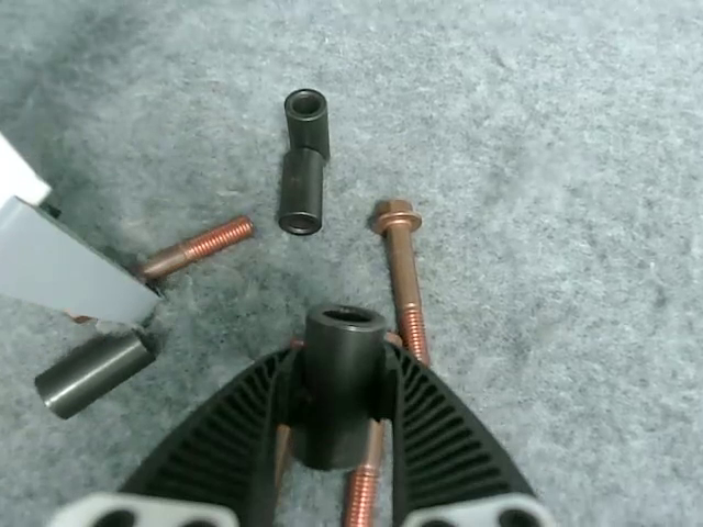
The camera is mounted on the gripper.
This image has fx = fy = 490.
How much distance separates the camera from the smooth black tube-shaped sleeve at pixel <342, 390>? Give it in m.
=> 0.12 meters
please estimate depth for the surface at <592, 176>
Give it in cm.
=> 23 centimeters
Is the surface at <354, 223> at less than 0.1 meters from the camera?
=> no
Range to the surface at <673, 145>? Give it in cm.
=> 24 centimeters
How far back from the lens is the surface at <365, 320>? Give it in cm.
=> 13 centimeters
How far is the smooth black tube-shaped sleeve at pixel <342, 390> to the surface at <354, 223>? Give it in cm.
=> 10 centimeters
